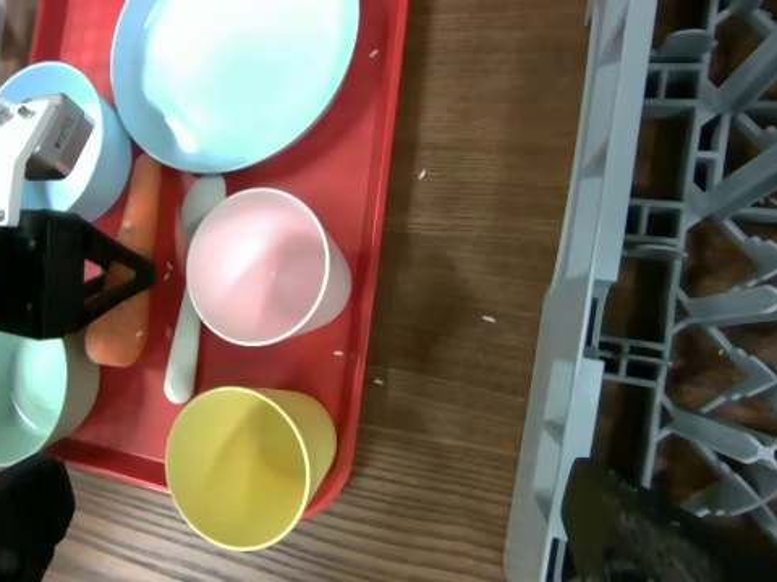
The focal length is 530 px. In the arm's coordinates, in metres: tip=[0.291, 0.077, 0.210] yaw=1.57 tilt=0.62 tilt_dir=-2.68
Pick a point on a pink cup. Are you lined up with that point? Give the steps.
Pink cup: at (269, 269)
Where the gripper would land, going straight down: (429, 391)
Gap right in the image ≈ -0.093 m
Gap up in the image ≈ 0.072 m
Image right, in the arm's axes = (cos(yaw), sin(yaw)) = (cos(1.57), sin(1.57)) = (0.001, 1.000)
Image up, in the arm's axes = (-sin(yaw), cos(yaw)) = (-1.000, 0.001)
Move = gap right × image right + gap up × image up = -0.093 × (0.001, 1.000) + 0.072 × (-1.000, 0.001) = (-0.072, -0.093) m
Goal = tip + move = (0.291, 0.077) + (-0.072, -0.093) = (0.219, -0.016) m
Distance to move = √((-0.072)² + (-0.093)²) = 0.118 m
Lined up (within 0.02 m)? 0.118 ≥ 0.02, so no
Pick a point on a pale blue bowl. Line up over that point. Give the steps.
Pale blue bowl: at (84, 194)
Where the gripper would land, going straight down: (429, 391)
Gap right in the image ≈ -0.220 m
Gap up in the image ≈ 0.126 m
Image right, in the arm's axes = (cos(yaw), sin(yaw)) = (cos(1.57), sin(1.57)) = (0.001, 1.000)
Image up, in the arm's axes = (-sin(yaw), cos(yaw)) = (-1.000, 0.001)
Move = gap right × image right + gap up × image up = -0.220 × (0.001, 1.000) + 0.126 × (-1.000, 0.001) = (-0.126, -0.220) m
Goal = tip + move = (0.291, 0.077) + (-0.126, -0.220) = (0.165, -0.143) m
Distance to move = √((-0.126)² + (-0.220)²) = 0.254 m
Lined up before the move (within 0.02 m)? 0.254 ≥ 0.02, so no
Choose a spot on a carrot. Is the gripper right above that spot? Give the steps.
Carrot: at (117, 332)
Where the gripper would land, going straight down: (429, 391)
Gap right in the image ≈ -0.188 m
Gap up in the image ≈ 0.034 m
Image right, in the arm's axes = (cos(yaw), sin(yaw)) = (cos(1.57), sin(1.57)) = (0.001, 1.000)
Image up, in the arm's axes = (-sin(yaw), cos(yaw)) = (-1.000, 0.001)
Move = gap right × image right + gap up × image up = -0.188 × (0.001, 1.000) + 0.034 × (-1.000, 0.001) = (-0.034, -0.188) m
Goal = tip + move = (0.291, 0.077) + (-0.034, -0.188) = (0.257, -0.111) m
Distance to move = √((-0.034)² + (-0.188)²) = 0.191 m
Lined up (within 0.02 m)? 0.191 ≥ 0.02, so no
